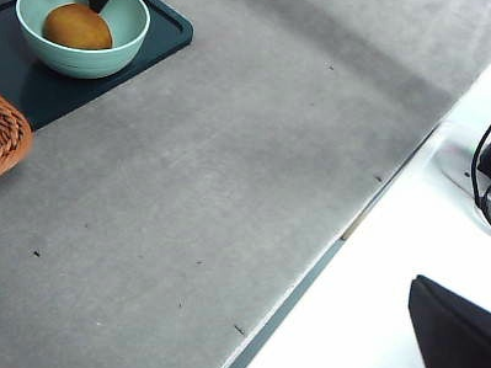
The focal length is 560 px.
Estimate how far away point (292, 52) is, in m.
0.640
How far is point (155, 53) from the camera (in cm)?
58.5
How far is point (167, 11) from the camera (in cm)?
63.2
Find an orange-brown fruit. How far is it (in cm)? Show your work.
Position in the image: (76, 25)
Endpoints: (44, 21), (110, 30)
Span in the image = sqrt((110 - 44)**2 + (30 - 21)**2) = 67 px
True span ~ 6.1 cm
Distance from the camera = focal length * true span / span in the image = 560 * 6.1 / 67 = 51.0 cm
